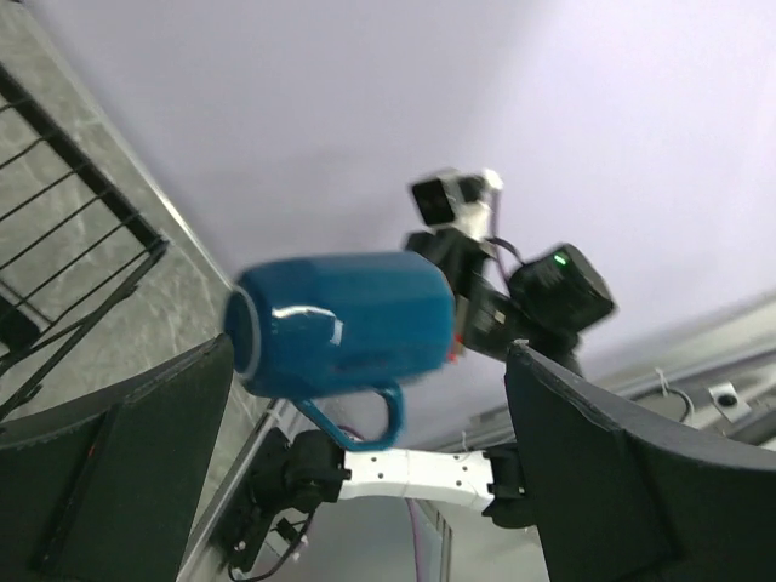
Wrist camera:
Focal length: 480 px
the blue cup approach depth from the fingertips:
4.2 centimetres
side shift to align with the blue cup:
2.1 centimetres to the left
